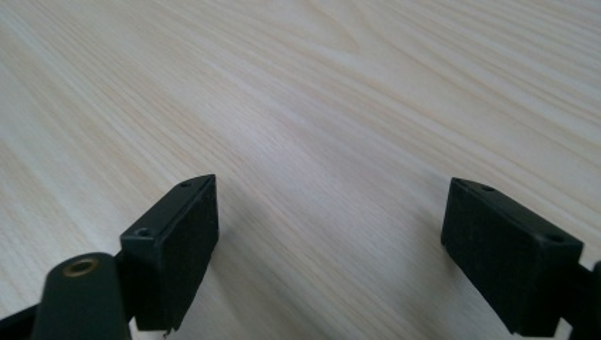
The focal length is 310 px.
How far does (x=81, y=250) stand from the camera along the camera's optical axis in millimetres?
104

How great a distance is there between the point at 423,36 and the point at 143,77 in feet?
0.435

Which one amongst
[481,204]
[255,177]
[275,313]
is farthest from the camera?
[255,177]

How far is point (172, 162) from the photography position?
0.391 feet

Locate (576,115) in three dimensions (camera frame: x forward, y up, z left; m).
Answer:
(0.127, 0.023, -0.115)

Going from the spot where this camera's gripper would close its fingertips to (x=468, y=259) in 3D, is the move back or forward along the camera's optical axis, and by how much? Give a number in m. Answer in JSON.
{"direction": "back", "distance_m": 0.036}

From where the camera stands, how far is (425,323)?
0.309ft

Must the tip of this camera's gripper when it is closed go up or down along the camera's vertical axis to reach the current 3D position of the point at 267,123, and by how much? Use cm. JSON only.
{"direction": "up", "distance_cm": 2.5}

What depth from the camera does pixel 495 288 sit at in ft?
0.220

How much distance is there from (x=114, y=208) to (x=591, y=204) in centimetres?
17.2

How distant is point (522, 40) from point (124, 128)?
0.611 feet

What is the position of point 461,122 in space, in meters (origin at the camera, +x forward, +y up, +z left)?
(0.126, 0.019, -0.066)

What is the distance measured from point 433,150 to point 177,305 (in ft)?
0.335

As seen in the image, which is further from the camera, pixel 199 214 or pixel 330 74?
pixel 330 74

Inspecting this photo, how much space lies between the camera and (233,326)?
0.308ft

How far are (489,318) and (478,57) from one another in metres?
0.112

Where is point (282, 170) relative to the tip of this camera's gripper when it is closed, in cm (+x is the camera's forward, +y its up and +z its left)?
(0.5, 0.6, 1.5)

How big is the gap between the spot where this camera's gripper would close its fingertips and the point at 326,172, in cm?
0.7

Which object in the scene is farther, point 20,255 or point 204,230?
point 20,255

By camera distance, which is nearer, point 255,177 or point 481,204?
point 481,204

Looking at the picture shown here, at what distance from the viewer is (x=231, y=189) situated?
0.114 m

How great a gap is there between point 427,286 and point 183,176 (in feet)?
0.308

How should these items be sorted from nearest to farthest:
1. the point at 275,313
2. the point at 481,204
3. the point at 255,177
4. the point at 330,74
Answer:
the point at 481,204
the point at 275,313
the point at 255,177
the point at 330,74

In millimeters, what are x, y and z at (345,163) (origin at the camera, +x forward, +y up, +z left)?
(118, 2, -17)

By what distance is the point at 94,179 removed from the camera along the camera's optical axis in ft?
0.381

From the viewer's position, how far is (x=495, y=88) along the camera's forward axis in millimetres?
134

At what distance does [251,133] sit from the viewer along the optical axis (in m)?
0.125
